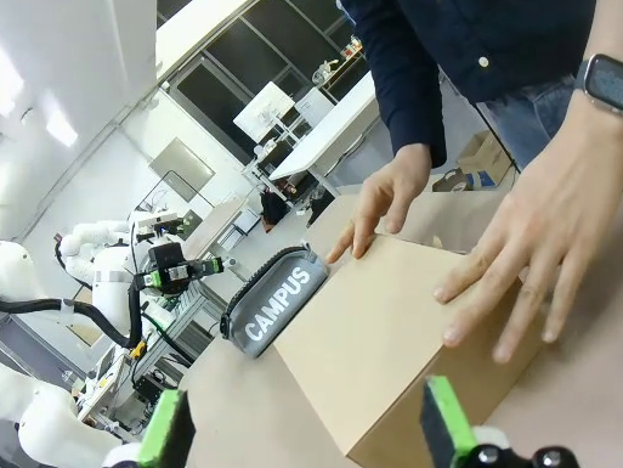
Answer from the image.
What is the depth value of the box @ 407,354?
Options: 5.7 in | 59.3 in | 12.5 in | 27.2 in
12.5 in

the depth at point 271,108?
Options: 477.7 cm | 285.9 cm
477.7 cm

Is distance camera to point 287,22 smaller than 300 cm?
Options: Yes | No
No

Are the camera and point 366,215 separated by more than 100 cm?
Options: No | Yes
No

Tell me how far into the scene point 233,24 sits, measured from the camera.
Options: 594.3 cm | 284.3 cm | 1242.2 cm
594.3 cm

